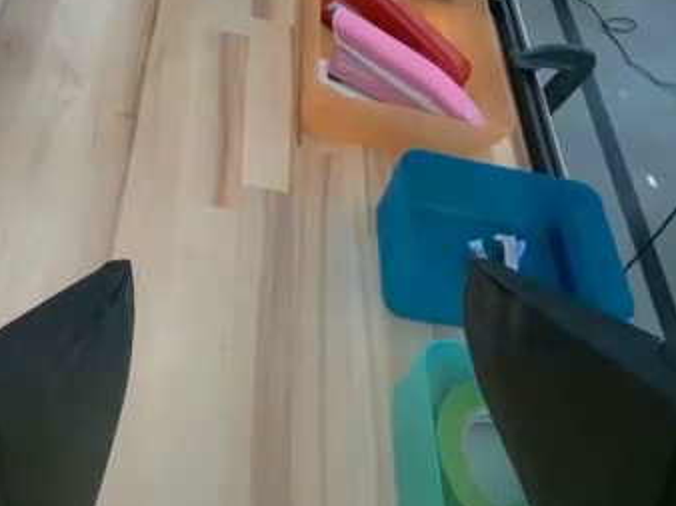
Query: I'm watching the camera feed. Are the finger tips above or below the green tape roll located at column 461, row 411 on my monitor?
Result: above
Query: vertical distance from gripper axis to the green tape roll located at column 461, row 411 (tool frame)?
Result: down: 25.6 cm
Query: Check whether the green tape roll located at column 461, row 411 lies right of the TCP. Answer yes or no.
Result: yes
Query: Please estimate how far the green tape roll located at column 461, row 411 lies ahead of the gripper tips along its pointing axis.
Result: about 27.0 cm
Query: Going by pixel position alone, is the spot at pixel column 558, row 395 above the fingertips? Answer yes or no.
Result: no
